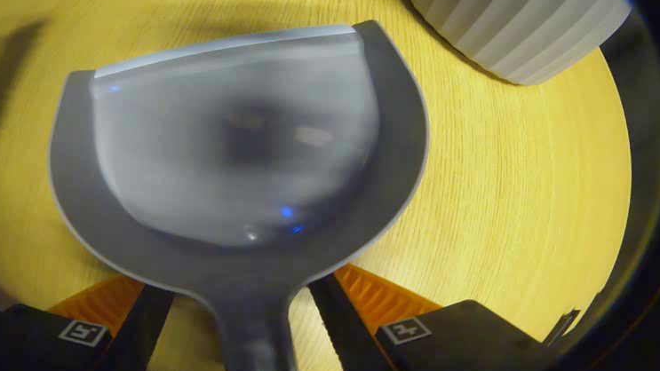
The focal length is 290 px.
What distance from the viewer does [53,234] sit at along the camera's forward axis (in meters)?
0.126

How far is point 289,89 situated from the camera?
0.159m

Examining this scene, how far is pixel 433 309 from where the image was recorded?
0.331 feet

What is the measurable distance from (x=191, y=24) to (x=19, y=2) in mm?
304

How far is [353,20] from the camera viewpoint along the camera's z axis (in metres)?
0.203

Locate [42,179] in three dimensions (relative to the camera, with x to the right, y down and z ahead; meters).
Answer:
(-0.202, 0.006, 0.127)

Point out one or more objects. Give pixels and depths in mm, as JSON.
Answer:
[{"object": "grey plastic dustpan", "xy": [241, 144], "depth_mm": 154}]

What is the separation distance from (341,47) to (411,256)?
0.157 m

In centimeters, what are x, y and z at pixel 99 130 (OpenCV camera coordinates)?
(-13.9, -3.5, 13.0)

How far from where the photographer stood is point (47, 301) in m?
0.116

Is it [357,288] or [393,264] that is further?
[393,264]

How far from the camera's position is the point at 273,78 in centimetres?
15.6

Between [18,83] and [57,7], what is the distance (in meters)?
0.117

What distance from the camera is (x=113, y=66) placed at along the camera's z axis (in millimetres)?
127

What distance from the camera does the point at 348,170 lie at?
16.4 cm

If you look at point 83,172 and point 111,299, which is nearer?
point 111,299

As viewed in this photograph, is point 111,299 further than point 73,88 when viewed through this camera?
No

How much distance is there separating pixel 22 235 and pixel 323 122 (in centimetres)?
24.3
